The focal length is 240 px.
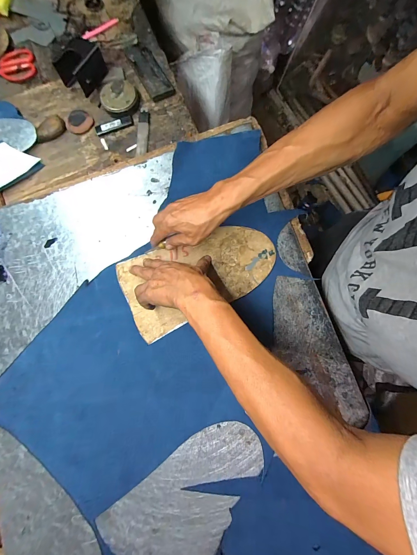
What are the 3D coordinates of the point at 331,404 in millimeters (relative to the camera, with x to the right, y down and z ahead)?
(210, 216, 408)

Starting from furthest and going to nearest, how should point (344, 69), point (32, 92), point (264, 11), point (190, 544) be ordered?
point (344, 69) → point (264, 11) → point (32, 92) → point (190, 544)

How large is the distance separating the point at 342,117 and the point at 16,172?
1.982 feet

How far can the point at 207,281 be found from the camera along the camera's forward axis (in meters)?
0.316

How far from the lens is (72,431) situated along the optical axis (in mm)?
398

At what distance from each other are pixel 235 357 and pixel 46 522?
1.431 feet

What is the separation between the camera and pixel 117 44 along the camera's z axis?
58.3 cm

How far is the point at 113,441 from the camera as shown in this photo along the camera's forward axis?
392mm

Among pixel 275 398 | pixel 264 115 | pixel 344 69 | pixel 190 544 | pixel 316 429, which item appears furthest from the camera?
pixel 264 115

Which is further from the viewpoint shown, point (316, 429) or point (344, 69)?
point (344, 69)

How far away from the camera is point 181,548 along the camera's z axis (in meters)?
0.372

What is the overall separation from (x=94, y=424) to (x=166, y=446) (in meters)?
0.126

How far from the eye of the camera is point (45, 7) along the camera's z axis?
0.590 m

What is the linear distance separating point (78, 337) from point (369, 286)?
1.578 ft

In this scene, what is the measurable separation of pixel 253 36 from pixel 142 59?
0.566 metres

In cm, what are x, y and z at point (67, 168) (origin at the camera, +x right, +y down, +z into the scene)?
(-30.0, -23.2, 50.8)

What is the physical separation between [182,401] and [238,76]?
1.206 m

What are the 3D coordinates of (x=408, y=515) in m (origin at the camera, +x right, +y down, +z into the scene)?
(0.121, 0.144, 0.144)

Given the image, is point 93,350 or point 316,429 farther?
point 93,350

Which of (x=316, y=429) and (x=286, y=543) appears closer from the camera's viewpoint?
(x=316, y=429)

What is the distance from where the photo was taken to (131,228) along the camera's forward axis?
18.29 inches

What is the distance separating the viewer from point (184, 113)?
20.63 inches

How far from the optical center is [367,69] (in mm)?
1202
